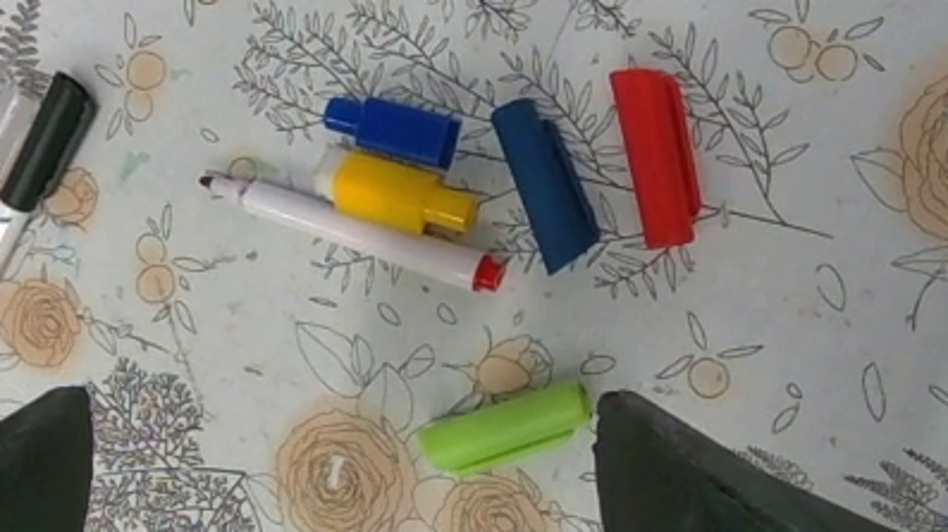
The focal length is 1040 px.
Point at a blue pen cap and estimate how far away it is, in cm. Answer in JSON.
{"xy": [531, 146], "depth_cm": 24.5}
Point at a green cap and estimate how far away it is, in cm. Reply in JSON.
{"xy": [531, 421], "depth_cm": 24.7}
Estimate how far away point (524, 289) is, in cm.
25.6
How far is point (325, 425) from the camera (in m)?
0.278
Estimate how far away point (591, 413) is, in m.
0.245
